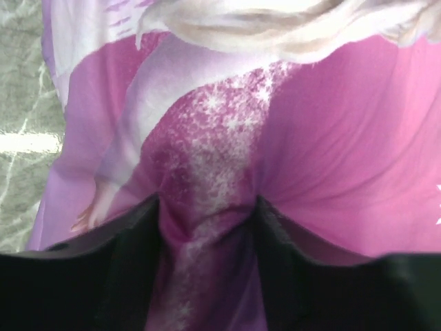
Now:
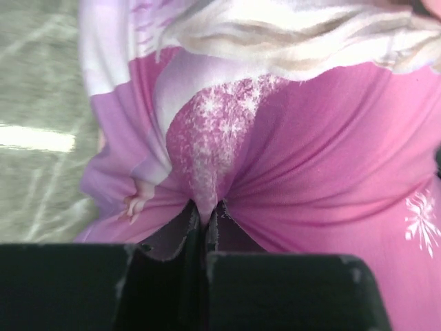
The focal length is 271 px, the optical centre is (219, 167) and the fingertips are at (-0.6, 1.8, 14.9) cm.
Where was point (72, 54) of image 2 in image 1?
[10, 42]
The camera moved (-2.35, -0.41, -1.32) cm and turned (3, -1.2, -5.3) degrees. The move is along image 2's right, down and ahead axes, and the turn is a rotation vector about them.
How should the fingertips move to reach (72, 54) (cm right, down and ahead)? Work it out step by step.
In image 1: (10, 42)
Lens distortion: small
Corrected for the turn = (10, 42) rotated by (-3, 1.2, 5.3) degrees = (35, 43)
Parallax in x = 35 - 72 = -37 px
Pixels from centre = 35 - 219 = -184 px
Depth = (focal length × move right - pixels from centre × move ahead) / parallax = (271 × (-2.35) - (-184) × (-1.32)) / (-37) = (-636.85 - 242.88) / (-37) = -879.73 / (-37) = 23.8 cm
Right of the camera ≈ -13.1 cm
Down from the camera ≈ -10.0 cm
From the fingertips = (right, down, depth) - fingertips = (-13.1, -10.0, 23.8) - (-0.6, 1.8, 14.9) = (-12.5, -11.8, 8.9) cm
Between the fingers? no
